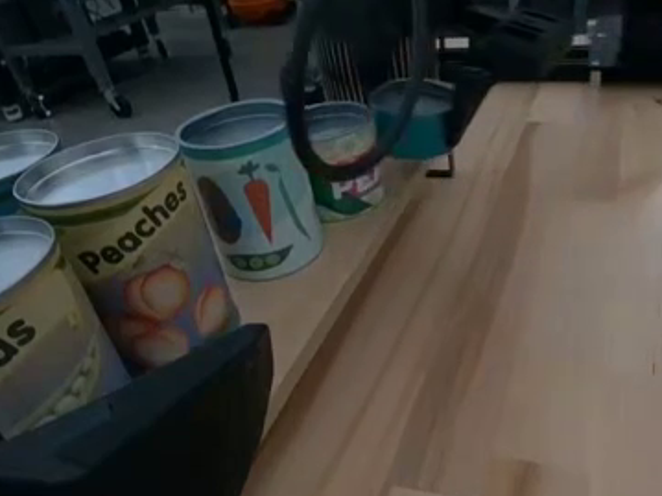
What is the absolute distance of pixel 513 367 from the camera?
1.036 ft

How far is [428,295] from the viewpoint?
0.382 metres

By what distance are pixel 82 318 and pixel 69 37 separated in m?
3.998

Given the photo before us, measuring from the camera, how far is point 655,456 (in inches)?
9.90

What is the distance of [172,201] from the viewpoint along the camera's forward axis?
0.263 m

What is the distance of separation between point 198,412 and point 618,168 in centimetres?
47.6

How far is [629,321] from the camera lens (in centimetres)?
32.4

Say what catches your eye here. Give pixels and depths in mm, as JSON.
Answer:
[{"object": "cans", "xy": [115, 270], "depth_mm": 255}]

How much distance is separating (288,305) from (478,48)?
0.581 ft

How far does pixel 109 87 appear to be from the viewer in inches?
141.55

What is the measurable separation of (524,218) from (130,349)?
288 millimetres

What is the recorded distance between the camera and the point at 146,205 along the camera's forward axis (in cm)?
25.4

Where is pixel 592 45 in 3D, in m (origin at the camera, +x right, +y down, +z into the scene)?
(0.300, -0.234, 0.649)

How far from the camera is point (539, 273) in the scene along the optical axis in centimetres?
37.6

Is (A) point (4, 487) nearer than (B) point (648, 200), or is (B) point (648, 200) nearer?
(A) point (4, 487)

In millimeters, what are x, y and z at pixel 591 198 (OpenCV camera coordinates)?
(202, -39, 441)

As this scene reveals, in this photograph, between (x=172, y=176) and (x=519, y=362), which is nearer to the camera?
(x=172, y=176)

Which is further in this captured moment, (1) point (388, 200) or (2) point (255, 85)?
(2) point (255, 85)
